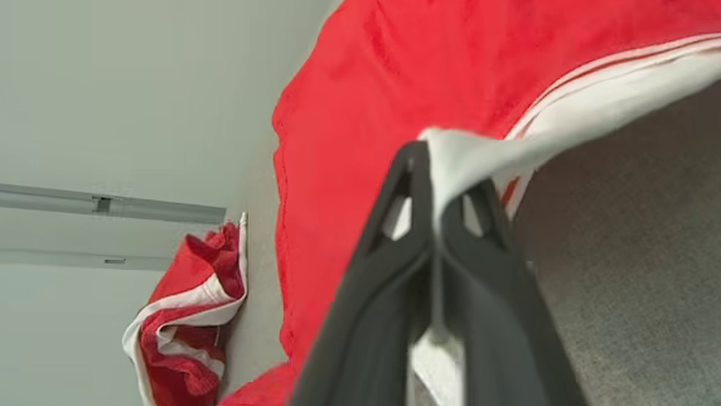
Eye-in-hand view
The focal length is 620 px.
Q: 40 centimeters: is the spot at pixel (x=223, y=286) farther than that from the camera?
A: yes
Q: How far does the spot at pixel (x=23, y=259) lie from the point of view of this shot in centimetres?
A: 112.0 centimeters
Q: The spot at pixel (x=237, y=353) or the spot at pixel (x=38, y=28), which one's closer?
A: the spot at pixel (x=237, y=353)
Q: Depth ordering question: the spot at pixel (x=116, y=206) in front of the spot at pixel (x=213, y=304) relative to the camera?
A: no
